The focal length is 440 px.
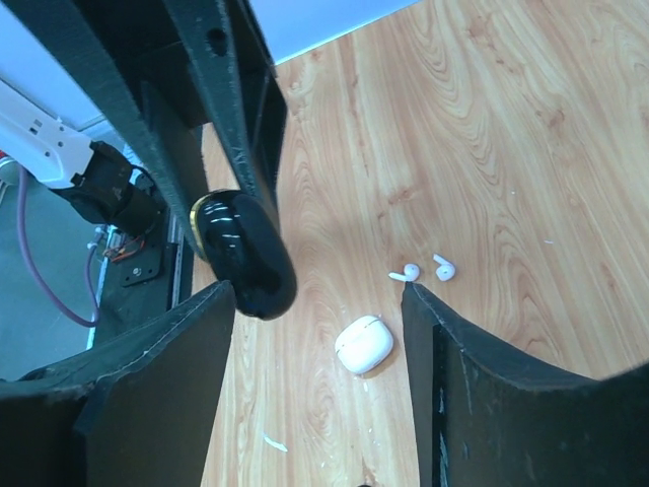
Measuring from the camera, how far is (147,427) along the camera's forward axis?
0.268 feet

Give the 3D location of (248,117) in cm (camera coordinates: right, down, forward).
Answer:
(-3.2, -5.4, 18.5)

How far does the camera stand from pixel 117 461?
0.233 ft

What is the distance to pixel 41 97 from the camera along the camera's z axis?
78.1 centimetres

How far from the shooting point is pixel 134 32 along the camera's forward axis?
17.1 centimetres

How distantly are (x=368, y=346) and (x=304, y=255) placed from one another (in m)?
0.148

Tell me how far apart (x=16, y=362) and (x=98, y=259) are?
185mm

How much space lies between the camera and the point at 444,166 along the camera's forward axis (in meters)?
0.486

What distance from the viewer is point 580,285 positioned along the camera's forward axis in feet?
1.234

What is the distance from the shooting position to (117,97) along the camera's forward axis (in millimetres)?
164

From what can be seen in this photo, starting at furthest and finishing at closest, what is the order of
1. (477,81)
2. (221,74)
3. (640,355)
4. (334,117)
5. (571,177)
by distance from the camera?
(334,117)
(477,81)
(571,177)
(640,355)
(221,74)

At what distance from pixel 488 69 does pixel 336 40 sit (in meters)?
0.253

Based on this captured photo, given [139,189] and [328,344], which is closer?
[328,344]

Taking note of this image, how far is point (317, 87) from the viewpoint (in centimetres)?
63.5

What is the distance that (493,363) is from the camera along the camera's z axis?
7.6 cm

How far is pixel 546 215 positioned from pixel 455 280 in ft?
0.350

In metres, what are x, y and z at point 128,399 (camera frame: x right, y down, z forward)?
(-0.033, 0.026, 0.074)

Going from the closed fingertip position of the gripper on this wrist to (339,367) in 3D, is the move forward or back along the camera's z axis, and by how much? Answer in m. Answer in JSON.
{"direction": "forward", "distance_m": 0.284}

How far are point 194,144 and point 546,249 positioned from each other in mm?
334

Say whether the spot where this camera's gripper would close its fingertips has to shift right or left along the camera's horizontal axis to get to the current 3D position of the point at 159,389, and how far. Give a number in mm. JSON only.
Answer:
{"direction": "left", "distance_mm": 29}

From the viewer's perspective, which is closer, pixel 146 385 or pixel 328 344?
pixel 146 385

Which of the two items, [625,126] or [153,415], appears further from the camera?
[625,126]

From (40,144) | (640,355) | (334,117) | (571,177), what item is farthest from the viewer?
(334,117)

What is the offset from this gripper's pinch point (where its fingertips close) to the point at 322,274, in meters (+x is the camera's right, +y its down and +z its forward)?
(0.002, 0.017, 0.339)

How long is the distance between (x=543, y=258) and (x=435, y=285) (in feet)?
0.333

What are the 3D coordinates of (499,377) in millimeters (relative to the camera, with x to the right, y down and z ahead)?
(26, 20, 64)

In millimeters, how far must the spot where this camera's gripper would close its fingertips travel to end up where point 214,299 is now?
37
